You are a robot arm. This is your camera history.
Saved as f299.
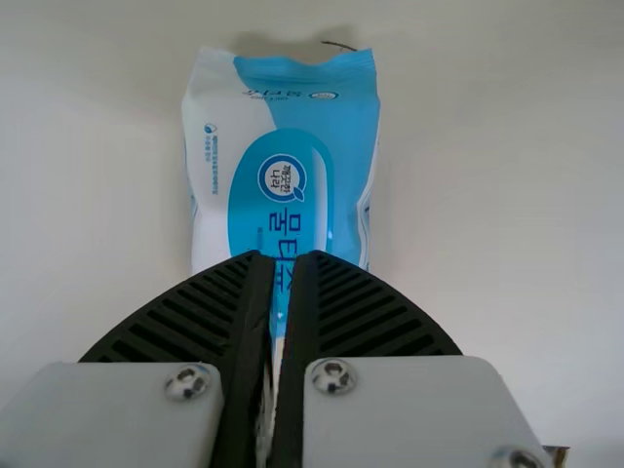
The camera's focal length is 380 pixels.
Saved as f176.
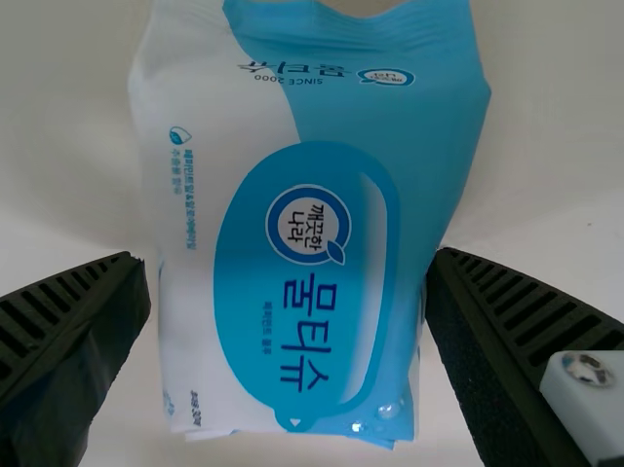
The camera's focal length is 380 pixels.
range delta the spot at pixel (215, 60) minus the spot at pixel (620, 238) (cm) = -6.2
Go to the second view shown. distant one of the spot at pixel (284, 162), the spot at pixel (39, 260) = spot at pixel (39, 260)
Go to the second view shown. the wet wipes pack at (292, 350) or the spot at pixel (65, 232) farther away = spot at pixel (65, 232)
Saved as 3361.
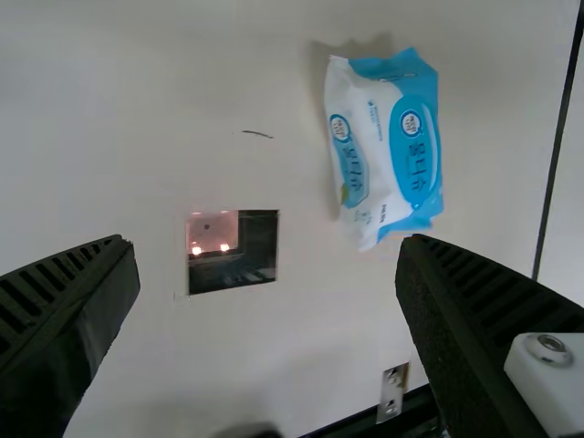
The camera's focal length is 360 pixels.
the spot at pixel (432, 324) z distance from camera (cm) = 8.6
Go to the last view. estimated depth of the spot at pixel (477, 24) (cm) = 33.7
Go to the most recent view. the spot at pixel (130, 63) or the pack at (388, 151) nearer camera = spot at pixel (130, 63)
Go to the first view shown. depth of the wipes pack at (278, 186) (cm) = 15.3
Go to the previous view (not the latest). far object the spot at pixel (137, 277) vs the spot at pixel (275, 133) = spot at pixel (137, 277)
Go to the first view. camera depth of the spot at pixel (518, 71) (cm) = 19.3
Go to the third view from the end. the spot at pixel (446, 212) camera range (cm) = 21.2
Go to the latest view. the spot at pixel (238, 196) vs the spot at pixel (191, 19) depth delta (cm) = 3.7
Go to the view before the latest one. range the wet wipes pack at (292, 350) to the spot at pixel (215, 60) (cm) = 7.3
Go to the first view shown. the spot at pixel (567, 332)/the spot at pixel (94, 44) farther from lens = spot at pixel (567, 332)
